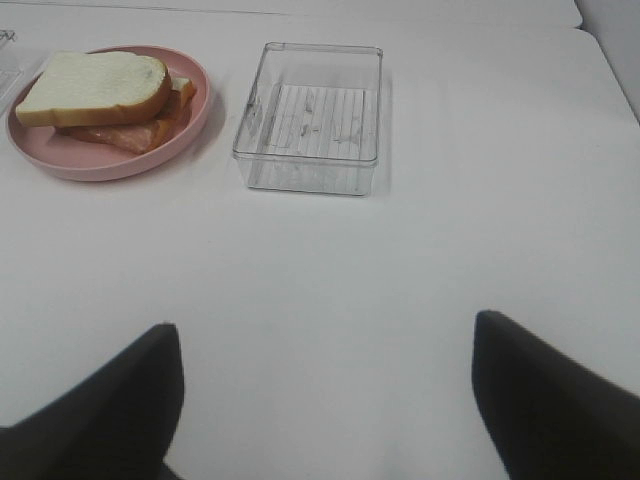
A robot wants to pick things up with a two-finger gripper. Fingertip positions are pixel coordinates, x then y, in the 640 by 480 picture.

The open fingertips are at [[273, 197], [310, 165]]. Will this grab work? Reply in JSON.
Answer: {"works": true}

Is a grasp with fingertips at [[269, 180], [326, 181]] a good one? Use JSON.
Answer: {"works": false, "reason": "too_narrow"}

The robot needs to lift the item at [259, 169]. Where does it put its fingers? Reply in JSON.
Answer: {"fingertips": [[219, 185], [268, 152]]}

